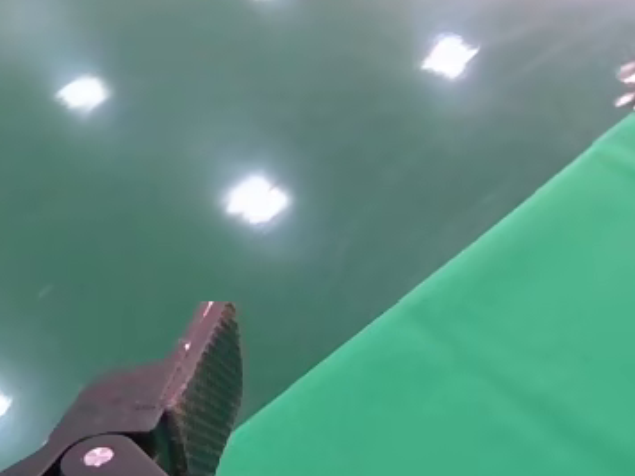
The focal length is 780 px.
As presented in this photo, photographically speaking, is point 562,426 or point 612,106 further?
point 612,106

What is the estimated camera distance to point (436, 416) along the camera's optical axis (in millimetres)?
521

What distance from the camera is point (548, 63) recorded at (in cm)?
79.1

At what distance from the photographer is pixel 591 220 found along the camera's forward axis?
610mm

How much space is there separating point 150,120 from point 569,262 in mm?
442

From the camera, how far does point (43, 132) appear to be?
0.822 m

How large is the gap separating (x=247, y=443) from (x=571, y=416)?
0.726ft

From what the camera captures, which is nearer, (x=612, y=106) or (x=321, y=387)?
(x=321, y=387)

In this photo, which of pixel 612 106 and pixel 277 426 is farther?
pixel 612 106

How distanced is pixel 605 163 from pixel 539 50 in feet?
0.682

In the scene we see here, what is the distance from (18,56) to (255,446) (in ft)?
1.898

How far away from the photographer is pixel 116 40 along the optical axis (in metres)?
0.907

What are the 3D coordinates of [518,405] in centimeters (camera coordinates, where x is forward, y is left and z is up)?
(51.6, -13.8, -11.5)

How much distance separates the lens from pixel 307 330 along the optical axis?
611mm

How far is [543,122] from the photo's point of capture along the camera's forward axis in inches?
28.80

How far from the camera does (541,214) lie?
2.035ft

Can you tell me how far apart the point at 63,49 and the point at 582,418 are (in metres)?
0.690

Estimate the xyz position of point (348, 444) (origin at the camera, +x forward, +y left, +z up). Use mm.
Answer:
(519, -22, -139)

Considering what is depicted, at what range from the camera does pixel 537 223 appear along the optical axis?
0.615 m

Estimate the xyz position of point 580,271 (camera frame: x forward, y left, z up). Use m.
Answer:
(0.579, -0.204, -0.026)

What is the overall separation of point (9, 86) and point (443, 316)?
55.3 cm
